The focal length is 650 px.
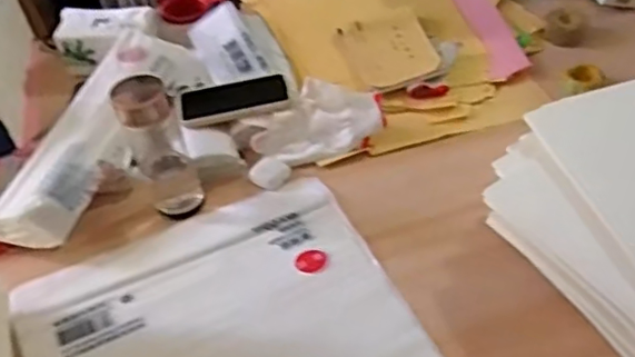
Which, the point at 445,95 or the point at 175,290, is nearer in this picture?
the point at 175,290

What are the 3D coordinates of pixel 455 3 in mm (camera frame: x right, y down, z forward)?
(250, -309, 1184)

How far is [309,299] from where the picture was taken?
2.544 feet

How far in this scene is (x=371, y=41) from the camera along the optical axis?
111.3 centimetres

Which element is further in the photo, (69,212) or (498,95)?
(498,95)

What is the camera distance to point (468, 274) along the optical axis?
768mm

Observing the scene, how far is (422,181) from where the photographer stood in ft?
2.95

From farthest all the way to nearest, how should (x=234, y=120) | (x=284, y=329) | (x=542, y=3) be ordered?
(x=542, y=3)
(x=234, y=120)
(x=284, y=329)

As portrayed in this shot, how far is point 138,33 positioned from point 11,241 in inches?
15.42

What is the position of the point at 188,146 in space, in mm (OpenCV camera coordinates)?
(-176, -41, 951)

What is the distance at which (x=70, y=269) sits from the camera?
2.790 feet

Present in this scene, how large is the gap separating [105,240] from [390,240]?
37.1cm

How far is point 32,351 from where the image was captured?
2.481 feet

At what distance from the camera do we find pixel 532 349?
67.2 centimetres

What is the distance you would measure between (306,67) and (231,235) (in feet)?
1.19

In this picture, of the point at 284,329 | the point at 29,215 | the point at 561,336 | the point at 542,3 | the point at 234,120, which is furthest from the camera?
the point at 542,3

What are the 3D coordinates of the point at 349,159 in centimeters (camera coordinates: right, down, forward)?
(4.9, -2.5, 94.9)

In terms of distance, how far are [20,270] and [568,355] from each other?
2.174ft

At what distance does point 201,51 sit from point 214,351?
0.55m

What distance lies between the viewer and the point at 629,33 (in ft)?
3.67

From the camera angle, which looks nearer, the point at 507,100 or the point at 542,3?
the point at 507,100

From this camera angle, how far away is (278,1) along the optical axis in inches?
49.62

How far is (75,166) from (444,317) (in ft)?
1.68
